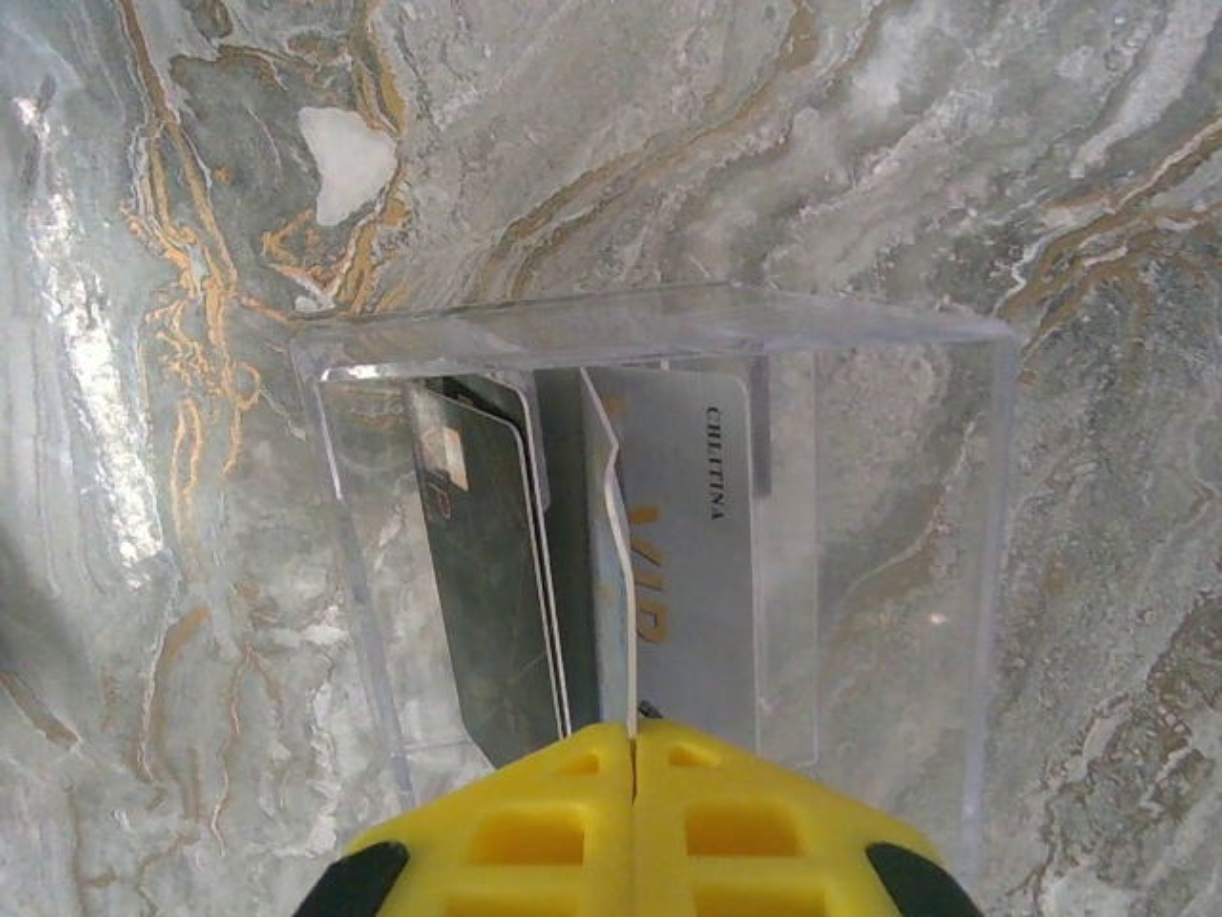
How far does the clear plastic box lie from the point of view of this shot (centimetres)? The depth is 16.9 cm.
